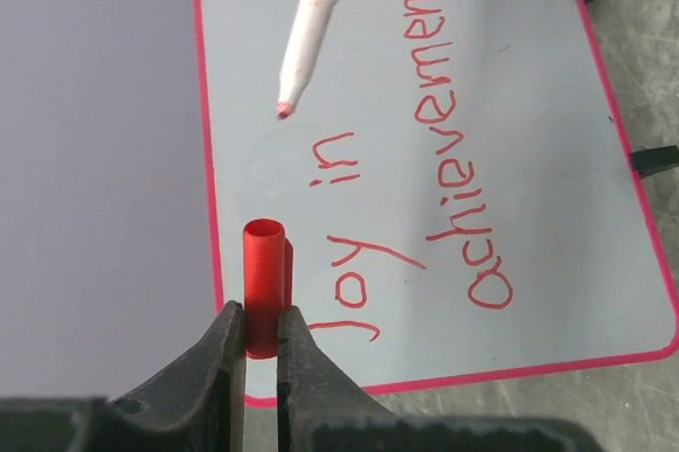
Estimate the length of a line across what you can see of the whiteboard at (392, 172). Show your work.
Actual size ~ 29.2 cm
Edges: (211, 188), (626, 153)
Size in the image = sqrt((626 - 211)**2 + (188 - 153)**2) = 416 px
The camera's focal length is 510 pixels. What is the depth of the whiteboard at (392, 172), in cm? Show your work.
Depth = focal length * actual size / size in the image = 510 * 29.2 / 416 = 35.8 cm
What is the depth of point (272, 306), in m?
0.14
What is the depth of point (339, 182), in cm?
34.7
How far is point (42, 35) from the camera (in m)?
0.57
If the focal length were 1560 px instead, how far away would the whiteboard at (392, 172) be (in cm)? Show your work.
Depth = focal length * actual size / size in the image = 1560 * 29.2 / 416 = 109.5 cm
